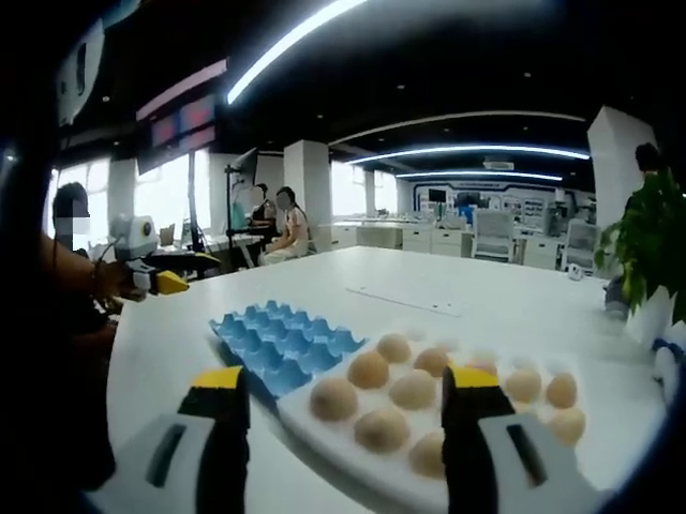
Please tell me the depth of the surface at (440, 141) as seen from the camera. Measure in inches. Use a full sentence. The estimated depth of the surface at (440, 141) from the camera is 165.6 in.
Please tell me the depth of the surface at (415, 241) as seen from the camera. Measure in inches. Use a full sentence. The estimated depth of the surface at (415, 241) from the camera is 105.8 in.
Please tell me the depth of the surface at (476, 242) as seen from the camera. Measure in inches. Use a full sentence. The estimated depth of the surface at (476, 242) from the camera is 85.1 in.
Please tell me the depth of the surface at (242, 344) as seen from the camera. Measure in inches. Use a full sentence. The estimated depth of the surface at (242, 344) from the camera is 10.9 in.
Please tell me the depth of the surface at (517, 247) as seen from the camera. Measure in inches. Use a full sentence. The estimated depth of the surface at (517, 247) from the camera is 79.2 in.
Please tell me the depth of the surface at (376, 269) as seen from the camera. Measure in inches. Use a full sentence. The estimated depth of the surface at (376, 269) from the camera is 29.7 in.
